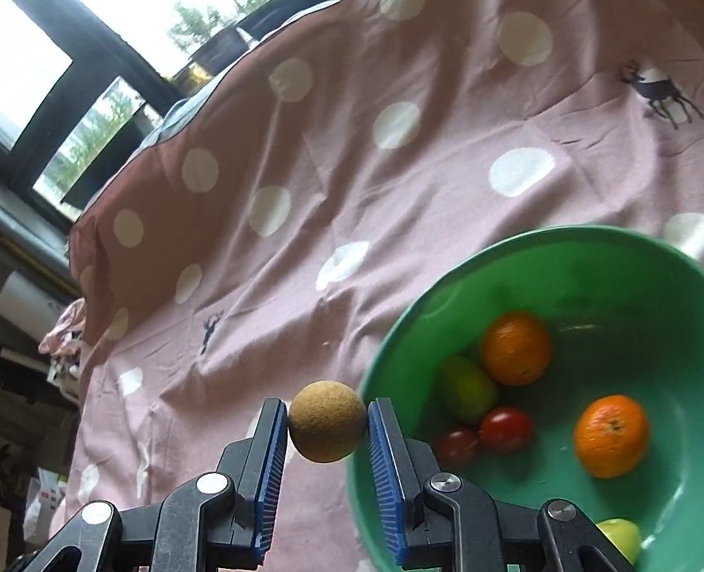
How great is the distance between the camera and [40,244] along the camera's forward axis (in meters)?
0.995

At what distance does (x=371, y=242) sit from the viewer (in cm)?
38.9

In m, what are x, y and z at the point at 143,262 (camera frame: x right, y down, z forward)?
(-0.373, -0.047, 0.631)

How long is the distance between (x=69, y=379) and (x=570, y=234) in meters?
0.939

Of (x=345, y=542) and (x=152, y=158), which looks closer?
(x=345, y=542)

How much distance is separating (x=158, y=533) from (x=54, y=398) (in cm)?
161.6

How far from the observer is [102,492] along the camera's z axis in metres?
0.398

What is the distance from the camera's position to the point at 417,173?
41.9 centimetres

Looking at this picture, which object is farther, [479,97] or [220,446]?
[479,97]

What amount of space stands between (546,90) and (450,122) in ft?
0.406

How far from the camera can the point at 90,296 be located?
64.7 cm

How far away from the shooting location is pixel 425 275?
318 mm

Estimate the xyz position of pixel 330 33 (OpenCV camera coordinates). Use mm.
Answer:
(-26, -368, 483)

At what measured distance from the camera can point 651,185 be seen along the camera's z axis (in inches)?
9.58

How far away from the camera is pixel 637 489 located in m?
0.147

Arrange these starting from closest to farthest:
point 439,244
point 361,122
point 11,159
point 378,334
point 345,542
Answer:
point 345,542, point 378,334, point 439,244, point 361,122, point 11,159
